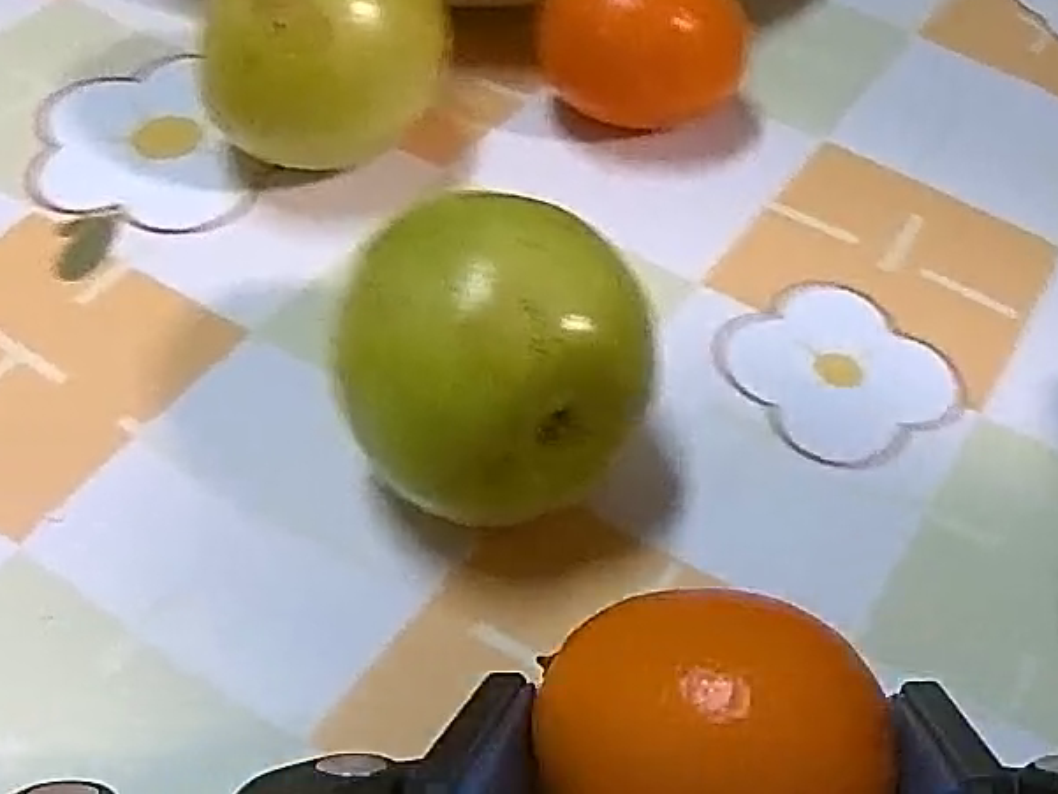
Q1. Quick one: in the image, is the green fruit at (495,338) down or up from the orange at (712,735)?
A1. up

Q2. Seen from the wrist camera, is moving the orange at (712,735) toward the green fruit at (495,338) a move to the right or to the left?
A2. left

Q3. From what you can see, is the green fruit at (495,338) narrow enough to fit between fingers opened to 58mm?
A3. yes

